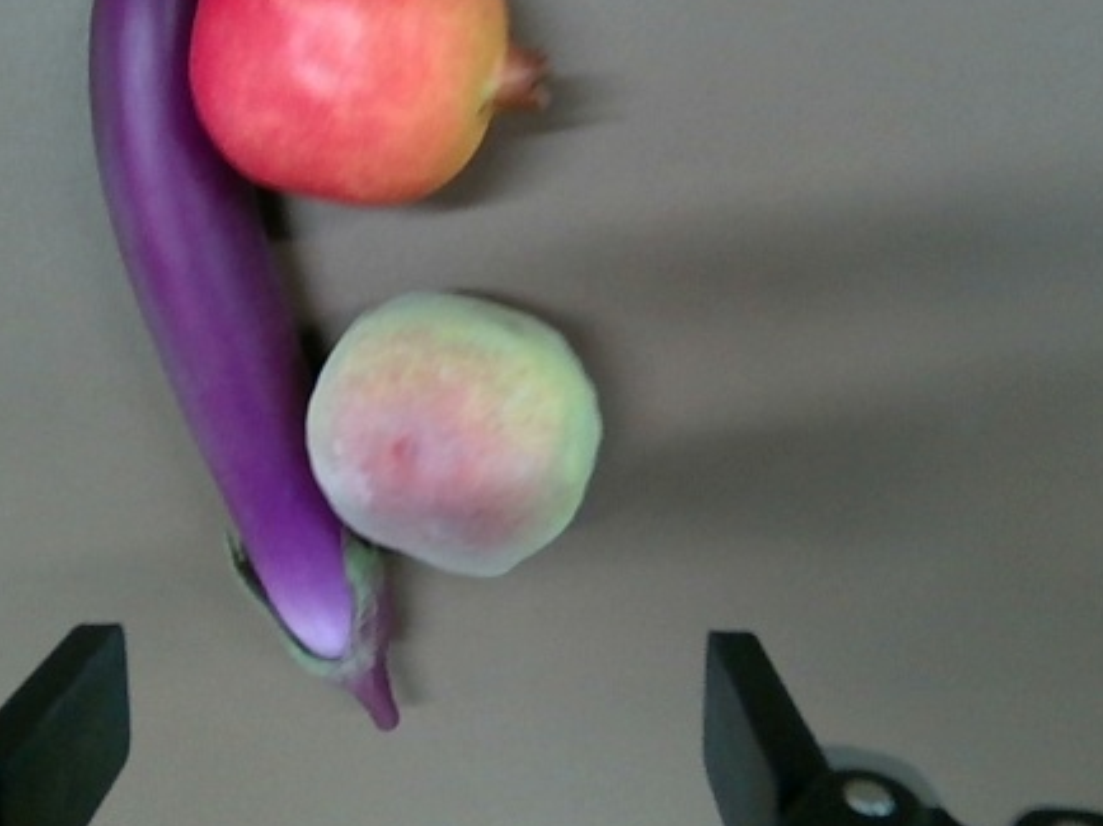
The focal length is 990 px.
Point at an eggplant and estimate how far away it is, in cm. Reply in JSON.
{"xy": [186, 217], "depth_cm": 26.5}
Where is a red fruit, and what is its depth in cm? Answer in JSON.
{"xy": [357, 64], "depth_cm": 21.6}
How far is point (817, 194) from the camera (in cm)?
28.6
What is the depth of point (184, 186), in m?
0.262
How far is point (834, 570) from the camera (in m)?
0.309
